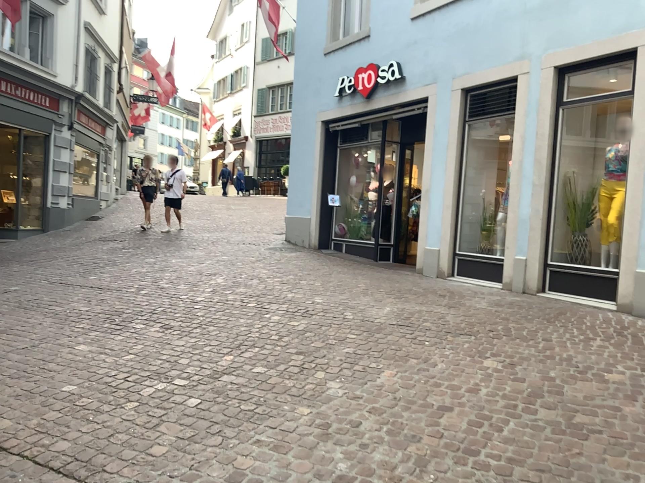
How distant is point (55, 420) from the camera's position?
307cm

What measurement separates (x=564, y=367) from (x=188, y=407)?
2.52 m

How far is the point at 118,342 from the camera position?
4465 mm

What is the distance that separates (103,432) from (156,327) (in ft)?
6.53

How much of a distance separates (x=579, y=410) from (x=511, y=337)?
1359 millimetres

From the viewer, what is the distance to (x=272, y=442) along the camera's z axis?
275cm

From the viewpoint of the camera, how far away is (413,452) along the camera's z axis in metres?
2.63

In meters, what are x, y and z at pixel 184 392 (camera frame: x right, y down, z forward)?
(-0.85, 0.96, 3.43)

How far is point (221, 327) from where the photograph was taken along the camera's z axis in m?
4.81

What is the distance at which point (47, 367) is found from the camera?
3908mm

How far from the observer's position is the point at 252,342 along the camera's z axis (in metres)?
4.38

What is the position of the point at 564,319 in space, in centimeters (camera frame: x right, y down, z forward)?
(226, 71, 492)

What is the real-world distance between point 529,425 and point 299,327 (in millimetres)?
2282

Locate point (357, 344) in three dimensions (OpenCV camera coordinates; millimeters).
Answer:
(322, 820, 4285)

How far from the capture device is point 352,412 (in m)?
3.08

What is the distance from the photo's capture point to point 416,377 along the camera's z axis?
3594 millimetres
